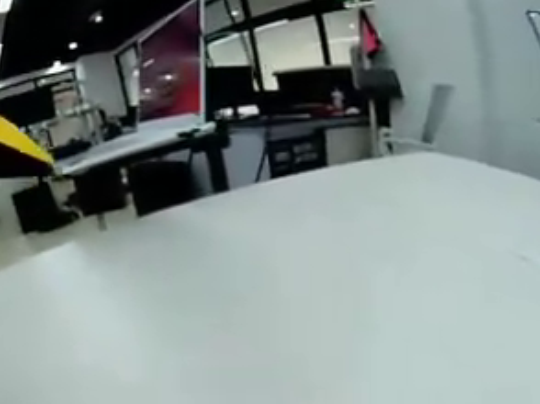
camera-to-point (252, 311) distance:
0.276 m
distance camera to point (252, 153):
1.865 m
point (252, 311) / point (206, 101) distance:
0.427 m
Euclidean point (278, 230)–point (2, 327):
0.302 m
